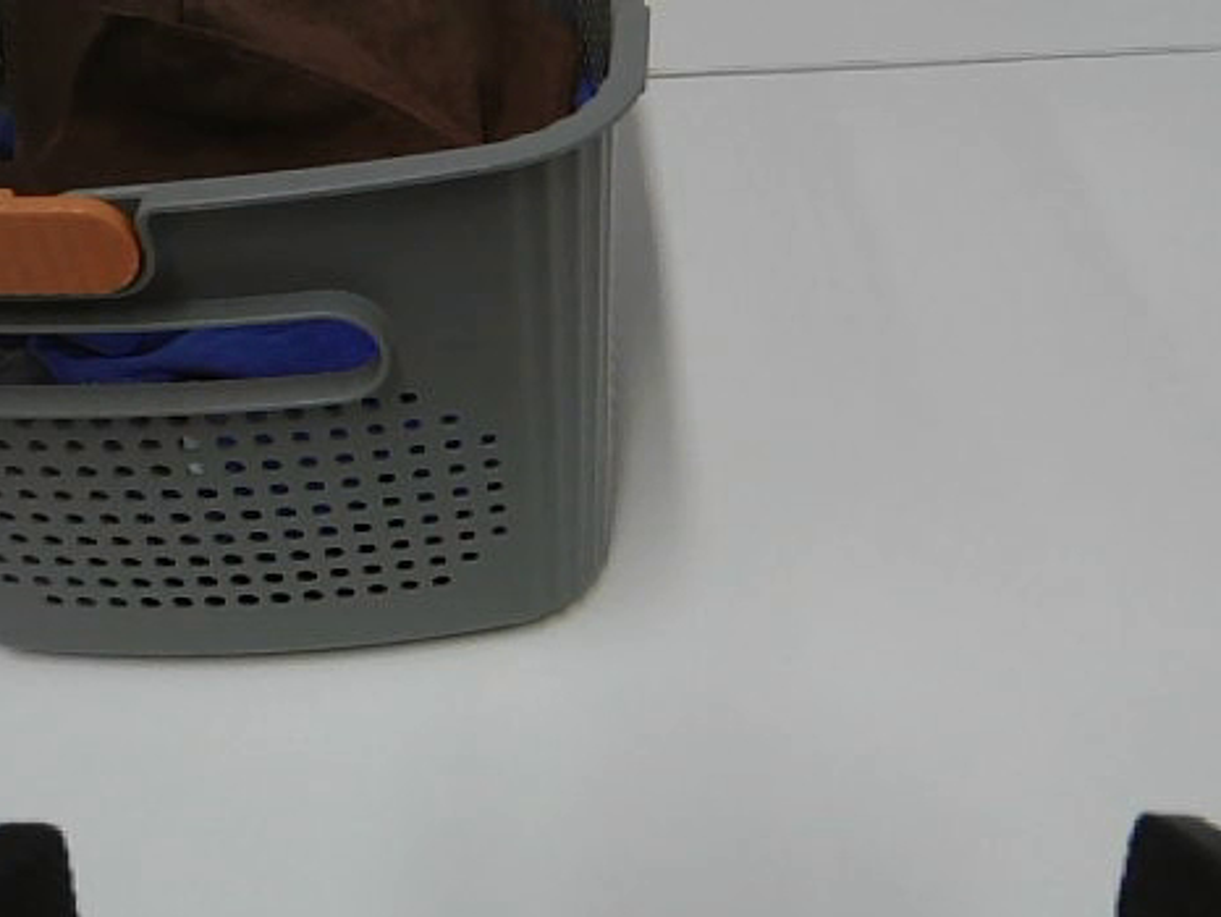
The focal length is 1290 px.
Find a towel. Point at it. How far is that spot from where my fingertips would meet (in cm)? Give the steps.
Where the fingertips would meet: pixel (596, 911), depth: about 12.1 cm
Towel: pixel (265, 64), depth: about 45.4 cm
Ahead = object depth - fingertip depth = 45.4 - 12.1 = 33.3 cm
Right of the fingertips: about -11.6 cm
Down from the fingertips: about -20.9 cm
Total distance = sqrt(ahead^2 + right^2 + down^2) = sqrt(33.3^2 + (-11.6)^2 + (-20.9)^2) = 41.0 cm
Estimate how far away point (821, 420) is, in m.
0.52
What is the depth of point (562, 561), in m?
0.43
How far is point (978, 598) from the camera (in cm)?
45.5
